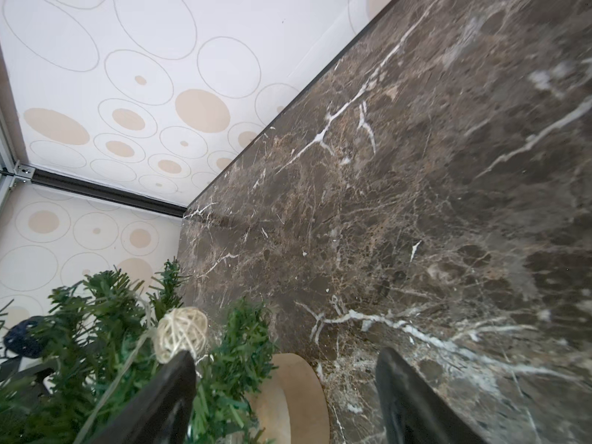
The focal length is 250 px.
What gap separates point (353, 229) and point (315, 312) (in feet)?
0.318

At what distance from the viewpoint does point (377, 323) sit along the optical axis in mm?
225

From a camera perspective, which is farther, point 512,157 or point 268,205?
point 268,205

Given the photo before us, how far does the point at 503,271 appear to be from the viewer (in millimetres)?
169

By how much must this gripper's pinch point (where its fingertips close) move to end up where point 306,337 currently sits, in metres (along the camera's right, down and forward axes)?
(0.015, 0.073, 0.189)

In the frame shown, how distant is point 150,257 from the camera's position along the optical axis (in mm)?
758

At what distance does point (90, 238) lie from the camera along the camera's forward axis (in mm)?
669

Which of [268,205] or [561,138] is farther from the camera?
[268,205]

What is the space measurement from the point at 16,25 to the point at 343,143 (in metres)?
0.479

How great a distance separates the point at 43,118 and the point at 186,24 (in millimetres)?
379

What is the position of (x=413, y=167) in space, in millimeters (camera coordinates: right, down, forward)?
(106, -47, 230)

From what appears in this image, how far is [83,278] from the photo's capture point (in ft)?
2.091

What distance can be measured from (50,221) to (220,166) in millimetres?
470

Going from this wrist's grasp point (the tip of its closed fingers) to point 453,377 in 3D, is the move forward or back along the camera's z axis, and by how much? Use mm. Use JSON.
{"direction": "forward", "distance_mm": 82}

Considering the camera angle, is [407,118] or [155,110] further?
[155,110]

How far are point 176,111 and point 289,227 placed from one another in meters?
0.336

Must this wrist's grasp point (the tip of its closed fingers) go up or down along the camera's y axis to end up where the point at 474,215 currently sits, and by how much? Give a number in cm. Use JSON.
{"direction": "up", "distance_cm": 5.4}

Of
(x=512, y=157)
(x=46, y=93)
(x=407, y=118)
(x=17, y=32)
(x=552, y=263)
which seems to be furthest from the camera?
(x=46, y=93)

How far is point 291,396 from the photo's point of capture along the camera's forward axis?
0.229 metres

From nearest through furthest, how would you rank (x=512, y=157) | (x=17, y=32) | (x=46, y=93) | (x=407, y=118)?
(x=512, y=157) < (x=407, y=118) < (x=17, y=32) < (x=46, y=93)

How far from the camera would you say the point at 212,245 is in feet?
1.799

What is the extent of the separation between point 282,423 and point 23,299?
2.342ft

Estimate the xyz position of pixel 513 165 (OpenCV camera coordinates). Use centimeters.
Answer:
(14.8, -3.6, 17.7)

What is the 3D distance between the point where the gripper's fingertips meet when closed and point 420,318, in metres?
0.147

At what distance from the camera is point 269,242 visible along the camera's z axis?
0.380m

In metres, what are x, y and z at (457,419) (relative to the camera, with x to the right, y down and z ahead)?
(0.042, 0.048, 0.067)

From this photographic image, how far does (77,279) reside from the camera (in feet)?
2.060
